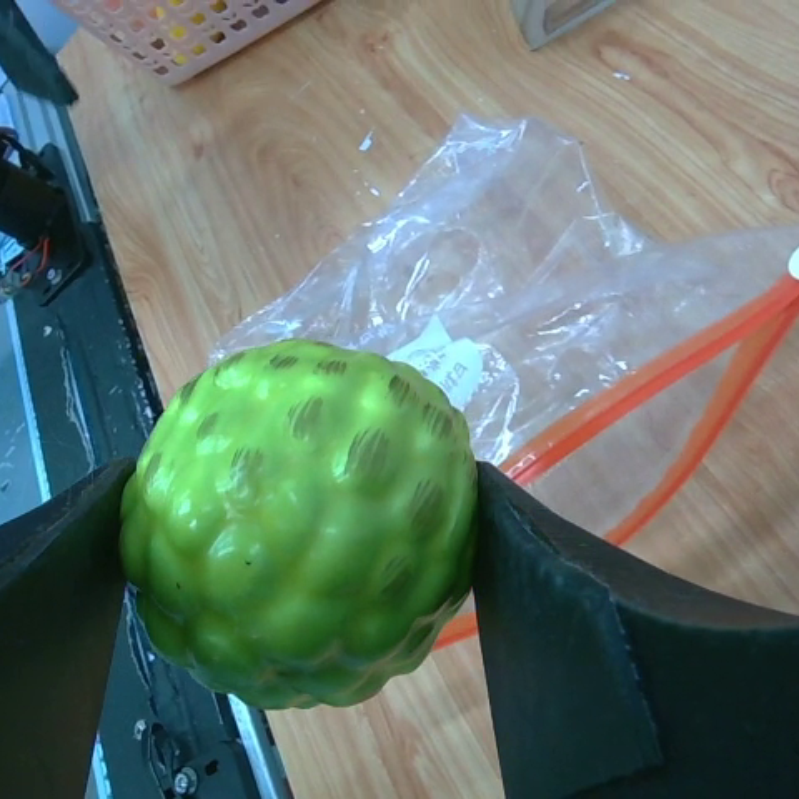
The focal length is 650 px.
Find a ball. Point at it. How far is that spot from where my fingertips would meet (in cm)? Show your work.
Where the fingertips would meet: at (303, 480), depth ≈ 14.9 cm
Ball: at (303, 516), depth ≈ 10.4 cm
Forward = object depth − fingertip depth = 10.4 − 14.9 = -4.5 cm
Right of the fingertips ≈ 0.2 cm
Down from the fingertips ≈ 0.0 cm
Total distance = √(forward² + right² + down²) = √((-4.5)² + 0.2² + 0.0²) = 4.5 cm
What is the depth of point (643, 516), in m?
0.27
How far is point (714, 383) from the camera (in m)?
0.28
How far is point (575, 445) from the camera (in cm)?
19.0
